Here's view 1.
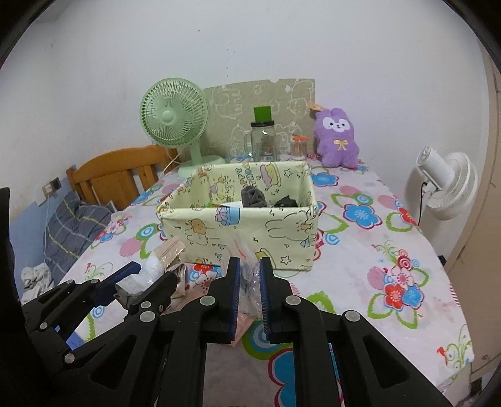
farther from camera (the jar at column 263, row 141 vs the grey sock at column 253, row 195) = jar
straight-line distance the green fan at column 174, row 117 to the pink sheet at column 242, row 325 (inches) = 20.0
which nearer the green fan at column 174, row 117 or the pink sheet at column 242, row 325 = pink sheet
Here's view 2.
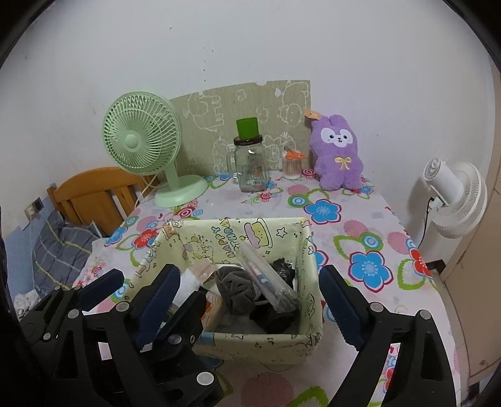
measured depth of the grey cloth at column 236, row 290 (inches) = 7.7
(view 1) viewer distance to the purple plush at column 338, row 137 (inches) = 19.9
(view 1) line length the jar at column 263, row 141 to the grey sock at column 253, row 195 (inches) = 12.7
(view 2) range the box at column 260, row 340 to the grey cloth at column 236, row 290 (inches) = 3.1
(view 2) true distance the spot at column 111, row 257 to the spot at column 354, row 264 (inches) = 19.7
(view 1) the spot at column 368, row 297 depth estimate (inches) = 7.4
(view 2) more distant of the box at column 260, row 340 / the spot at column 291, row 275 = spot at column 291, row 275
